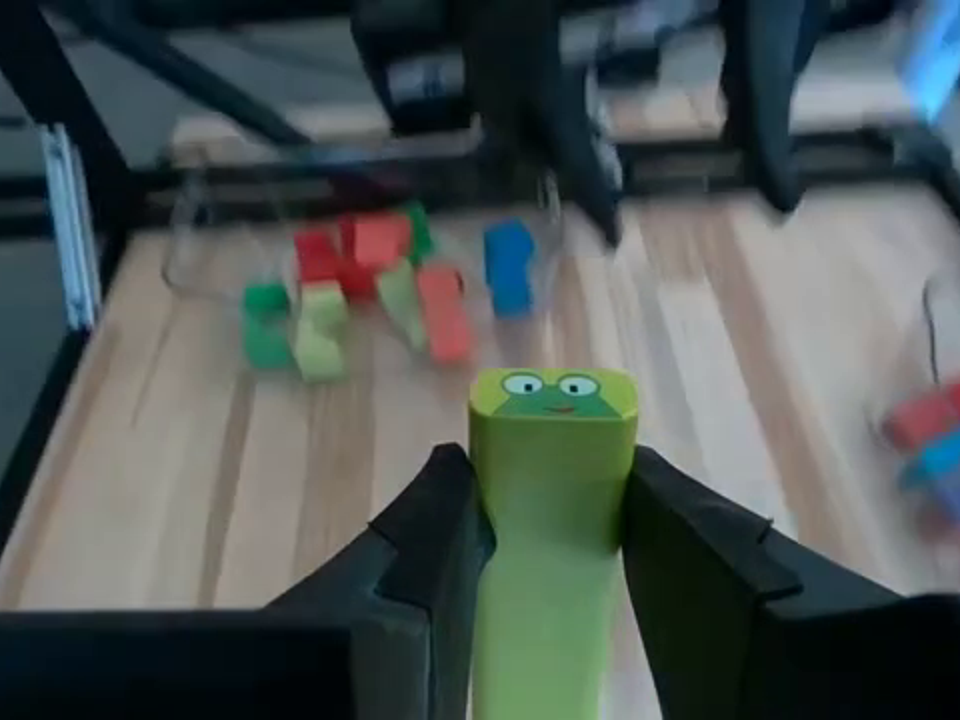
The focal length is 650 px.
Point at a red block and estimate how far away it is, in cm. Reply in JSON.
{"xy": [925, 419], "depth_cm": 41.9}
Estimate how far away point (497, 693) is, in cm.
11.3
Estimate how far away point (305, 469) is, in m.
0.435
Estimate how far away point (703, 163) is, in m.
0.604
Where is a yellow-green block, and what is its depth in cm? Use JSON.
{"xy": [395, 281], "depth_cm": 49.3}
